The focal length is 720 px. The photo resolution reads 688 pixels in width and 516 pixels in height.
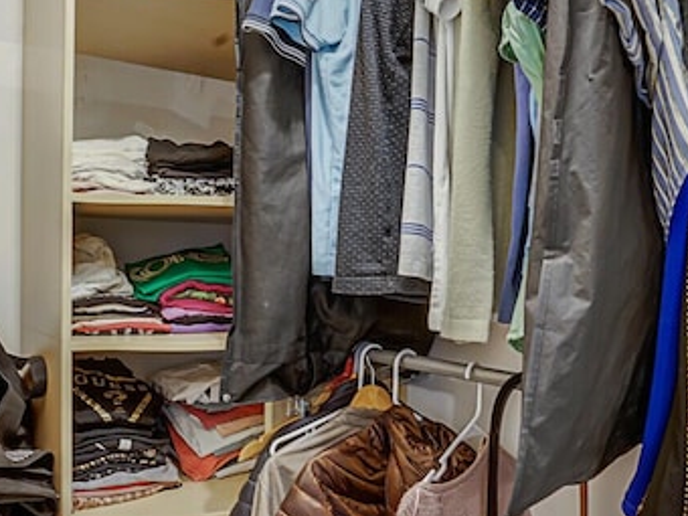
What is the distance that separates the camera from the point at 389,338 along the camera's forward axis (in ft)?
4.22

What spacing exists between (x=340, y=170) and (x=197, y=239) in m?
0.71

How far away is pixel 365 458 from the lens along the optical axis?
1.02 meters

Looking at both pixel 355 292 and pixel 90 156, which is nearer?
pixel 355 292

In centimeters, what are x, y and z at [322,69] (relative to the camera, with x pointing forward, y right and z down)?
(107, -3, -27)

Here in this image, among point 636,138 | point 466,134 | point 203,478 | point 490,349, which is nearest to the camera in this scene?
point 636,138

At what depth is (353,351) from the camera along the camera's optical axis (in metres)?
1.20

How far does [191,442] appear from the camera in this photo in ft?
4.70

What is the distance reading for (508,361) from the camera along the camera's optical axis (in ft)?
3.81

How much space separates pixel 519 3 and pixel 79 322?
91 cm

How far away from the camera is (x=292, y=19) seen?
1.03 metres

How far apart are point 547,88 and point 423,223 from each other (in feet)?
0.99

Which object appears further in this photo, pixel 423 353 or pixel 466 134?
pixel 423 353

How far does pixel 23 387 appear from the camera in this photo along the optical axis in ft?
4.28

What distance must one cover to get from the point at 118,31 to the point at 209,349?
2.10ft

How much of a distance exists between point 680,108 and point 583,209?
0.36 feet

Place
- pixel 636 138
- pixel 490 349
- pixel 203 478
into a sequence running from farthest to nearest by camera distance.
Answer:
pixel 203 478 > pixel 490 349 > pixel 636 138

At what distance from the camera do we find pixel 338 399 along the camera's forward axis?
1.17 m

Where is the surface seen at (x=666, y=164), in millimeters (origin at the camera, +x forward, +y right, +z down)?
(665, 281, -81)

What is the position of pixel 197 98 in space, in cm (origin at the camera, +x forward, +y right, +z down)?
(168, -35, -37)

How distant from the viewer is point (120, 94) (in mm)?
1578

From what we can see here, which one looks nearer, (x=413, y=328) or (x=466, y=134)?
(x=466, y=134)

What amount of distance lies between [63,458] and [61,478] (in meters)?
0.04
